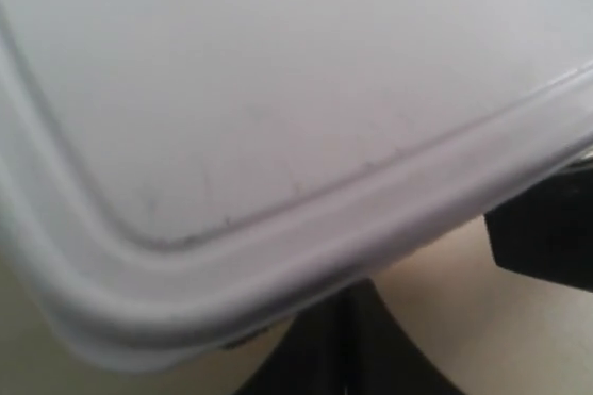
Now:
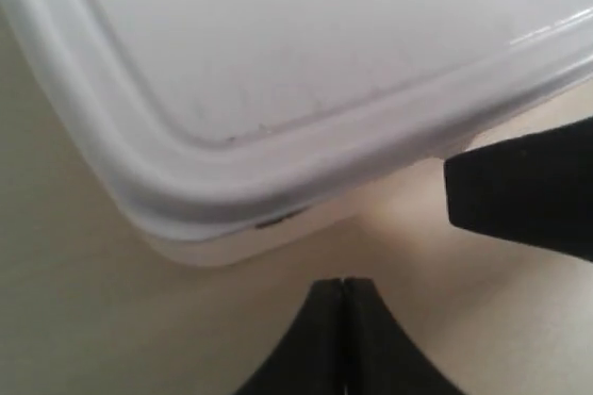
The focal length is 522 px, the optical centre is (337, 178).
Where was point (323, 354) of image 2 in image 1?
on the gripper
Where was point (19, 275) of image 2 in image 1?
out of view
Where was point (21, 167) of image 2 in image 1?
out of view
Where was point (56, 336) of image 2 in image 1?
out of view
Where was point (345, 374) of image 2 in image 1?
on the gripper
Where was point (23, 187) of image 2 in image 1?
out of view
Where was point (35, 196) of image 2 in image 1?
out of view
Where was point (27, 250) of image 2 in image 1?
out of view
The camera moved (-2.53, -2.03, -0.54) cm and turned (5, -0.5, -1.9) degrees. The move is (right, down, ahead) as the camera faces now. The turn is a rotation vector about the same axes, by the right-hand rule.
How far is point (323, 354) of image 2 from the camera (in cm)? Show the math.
Match in image 1: it moves with the camera, so can't triangulate
Estimated depth ≈ 8.4 cm
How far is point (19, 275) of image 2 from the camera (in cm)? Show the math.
Match in image 1: out of view, so can't triangulate
Estimated depth ≈ 14.0 cm
